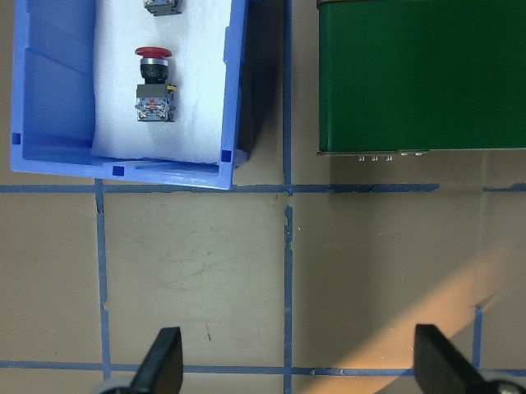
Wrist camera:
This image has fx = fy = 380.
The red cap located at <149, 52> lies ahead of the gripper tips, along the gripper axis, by 26.6 centimeters.
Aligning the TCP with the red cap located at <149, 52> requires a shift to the left.
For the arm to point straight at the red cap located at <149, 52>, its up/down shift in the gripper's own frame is 18.3 centimeters up.
